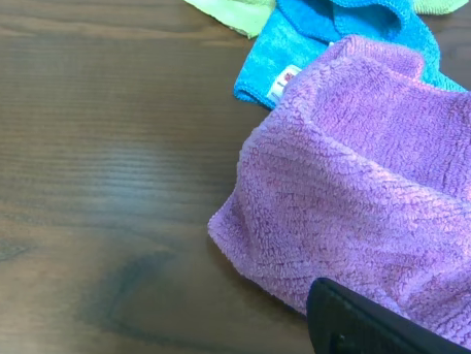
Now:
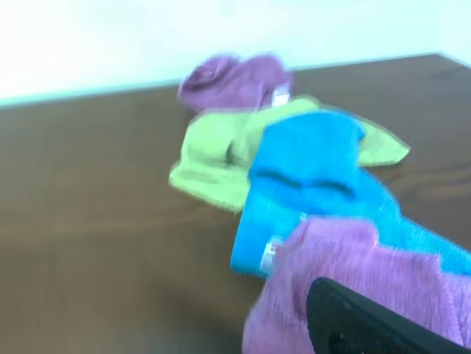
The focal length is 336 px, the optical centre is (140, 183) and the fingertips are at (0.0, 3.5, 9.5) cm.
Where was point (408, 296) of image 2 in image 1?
[433, 137]
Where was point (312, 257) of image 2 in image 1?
[346, 74]
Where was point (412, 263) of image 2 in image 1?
[453, 103]
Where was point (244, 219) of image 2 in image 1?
[259, 43]
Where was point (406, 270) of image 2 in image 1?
[441, 110]
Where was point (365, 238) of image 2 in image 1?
[408, 69]
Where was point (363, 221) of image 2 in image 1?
[412, 49]
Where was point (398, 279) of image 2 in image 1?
[427, 119]
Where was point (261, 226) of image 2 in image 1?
[277, 54]
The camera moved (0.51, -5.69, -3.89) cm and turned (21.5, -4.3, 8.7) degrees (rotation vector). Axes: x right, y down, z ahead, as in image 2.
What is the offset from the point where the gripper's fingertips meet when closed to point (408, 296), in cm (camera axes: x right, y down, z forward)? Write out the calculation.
Match in image 1: (433, 137)
Lens distortion: small
Corrected for the turn = (433, 137) rotated by (-21.5, 4.3, -8.7) degrees = (477, 216)
Disparity in y = 216 − 296 = -80 px
Pixels from centre = 216 − 183 = 33 px
Depth = (focal length × move down − pixels from centre × move ahead) ÷ disparity = (336 × (-5.69) − 33 × (-3.89)) ÷ (-80) = (-1911.84 − (-128.37)) ÷ (-80) = -1783.47 ÷ (-80) = 22.3 cm
Right of the camera ≈ 18.1 cm
Down from the camera ≈ 7.6 cm
From the fingertips = (right, down, depth) − fingertips = (18.1, 7.6, 22.3) − (0.0, 3.5, 9.5) = (18.1, 4.1, 12.8) cm
Between the fingers? no
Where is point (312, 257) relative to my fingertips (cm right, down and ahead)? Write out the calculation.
Match in image 1: (346, 74)
Lens distortion: small
Corrected for the turn = (346, 74) rotated by (-21.5, 4.3, -8.7) degrees = (358, 170)
Disparity in y = 170 − 257 = -87 px
Pixels from centre = 170 − 183 = -13 px
Depth = (focal length × move down − pixels from centre × move ahead) ÷ disparity = (336 × (-5.69) − (-13) × (-3.89)) ÷ (-87) = (-1911.84 − 50.57) ÷ (-87) = -1962.41 ÷ (-87) = 22.6 cm
Right of the camera ≈ 11.8 cm
Down from the camera ≈ 5.0 cm
From the fingertips = (right, down, depth) − fingertips = (11.8, 5.0, 22.6) − (0.0, 3.5, 9.5) = (11.8, 1.5, 13.1) cm
Between the fingers? no
